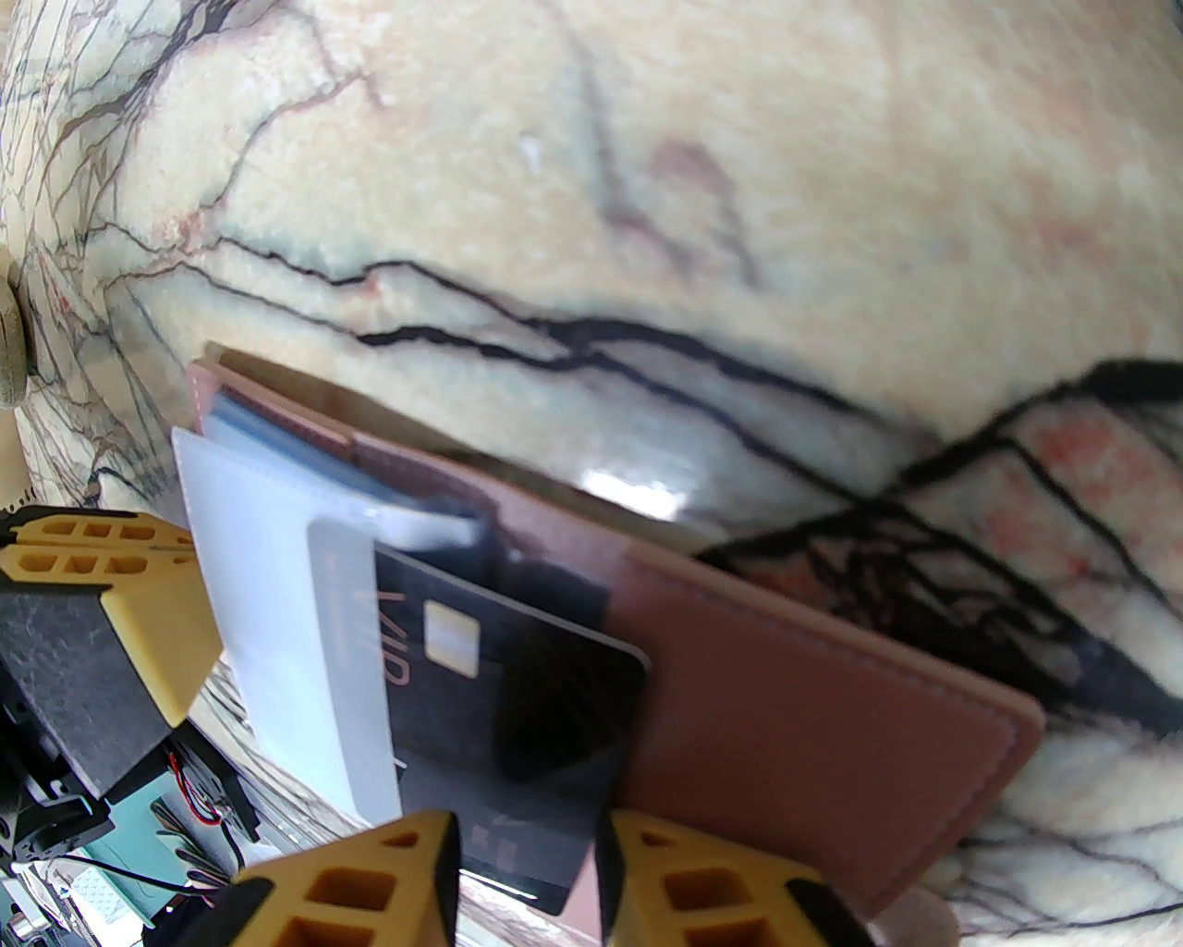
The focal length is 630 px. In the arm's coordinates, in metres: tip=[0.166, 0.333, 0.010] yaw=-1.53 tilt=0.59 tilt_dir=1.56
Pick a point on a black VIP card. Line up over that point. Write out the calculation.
Black VIP card: pixel (515, 705)
Spot straight below the gripper: (549, 786)
Error right in the image ≈ -0.005 m
Error up in the image ≈ 0.017 m
Image right, in the arm's axes = (cos(yaw), sin(yaw)) = (cos(-1.53), sin(-1.53)) = (0.041, -0.999)
Image up, in the arm's axes = (-sin(yaw), cos(yaw)) = (0.999, 0.041)
Move = error right × image right + error up × image up = -0.005 × (0.041, -0.999) + 0.017 × (0.999, 0.041) = (0.017, 0.006) m
Target = tip + move = (0.166, 0.333) + (0.017, 0.006) = (0.183, 0.339) m
Length of the move = √(0.017² + 0.006²) = 0.018 m
Lined up before the move (within 0.02 m)? 0.018 < 0.02, so yes
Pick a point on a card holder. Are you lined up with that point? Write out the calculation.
Card holder: pixel (798, 734)
Spot straight below the gripper: (549, 786)
Error right in the image ≈ 0.033 m
Error up in the image ≈ 0.027 m
Image right, in the arm's axes = (cos(yaw), sin(yaw)) = (cos(-1.53), sin(-1.53)) = (0.041, -0.999)
Image up, in the arm's axes = (-sin(yaw), cos(yaw)) = (0.999, 0.041)
Move = error right × image right + error up × image up = 0.033 × (0.041, -0.999) + 0.027 × (0.999, 0.041) = (0.028, -0.032) m
Target = tip + move = (0.166, 0.333) + (0.028, -0.032) = (0.194, 0.301) m
Length of the move = √(0.028² + (-0.032)²) = 0.043 m
Lined up (within 0.02 m)? 0.043 ≥ 0.02, so no
